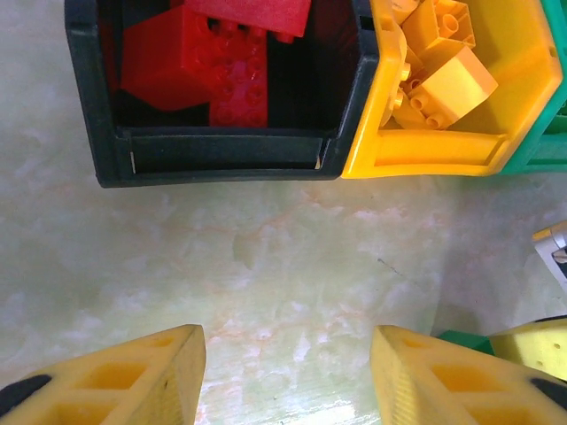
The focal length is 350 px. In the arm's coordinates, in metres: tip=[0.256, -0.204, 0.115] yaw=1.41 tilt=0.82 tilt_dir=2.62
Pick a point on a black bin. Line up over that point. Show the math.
Black bin: at (222, 159)
Where the gripper would land: (222, 308)
Offset right in the image ≈ -0.011 m
Offset up in the image ≈ 0.067 m
Image right, in the arm's axes = (cos(yaw), sin(yaw)) = (cos(1.41), sin(1.41)) = (0.160, 0.987)
Image up, in the arm's axes = (-sin(yaw), cos(yaw)) = (-0.987, 0.160)
Move = offset right × image right + offset up × image up = -0.011 × (0.160, 0.987) + 0.067 × (-0.987, 0.160) = (-0.068, 0.000) m
Goal = tip + move = (0.256, -0.204) + (-0.068, 0.000) = (0.188, -0.204) m
Length of the move = √((-0.068)² + 0.000²) = 0.068 m
Lined up before moving (within 0.02 m)? 0.068 ≥ 0.02, so no
